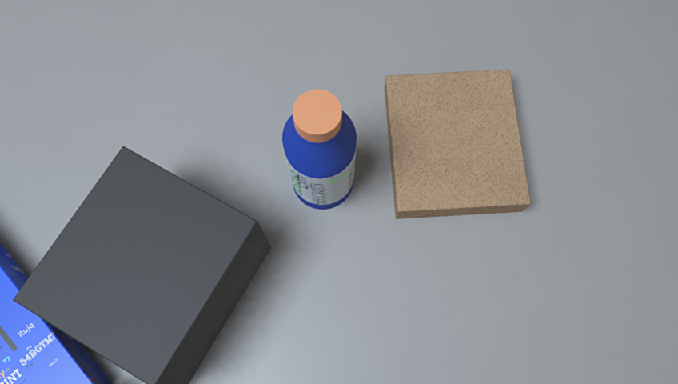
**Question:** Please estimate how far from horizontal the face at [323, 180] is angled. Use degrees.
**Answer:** 90 degrees

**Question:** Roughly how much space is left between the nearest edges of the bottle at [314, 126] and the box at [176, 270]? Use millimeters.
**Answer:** 44 millimeters

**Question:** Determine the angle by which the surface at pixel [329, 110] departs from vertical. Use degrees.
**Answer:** 90 degrees

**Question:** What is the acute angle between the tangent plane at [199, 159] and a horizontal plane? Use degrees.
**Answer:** 0 degrees

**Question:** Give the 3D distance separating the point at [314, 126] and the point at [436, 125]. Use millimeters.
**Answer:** 150 millimeters

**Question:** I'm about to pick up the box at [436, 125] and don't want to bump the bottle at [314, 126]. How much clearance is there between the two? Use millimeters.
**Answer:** 31 millimeters

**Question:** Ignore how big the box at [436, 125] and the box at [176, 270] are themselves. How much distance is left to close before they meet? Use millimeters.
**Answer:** 101 millimeters

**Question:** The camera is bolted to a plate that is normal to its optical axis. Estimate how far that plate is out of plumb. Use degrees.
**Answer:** 73 degrees

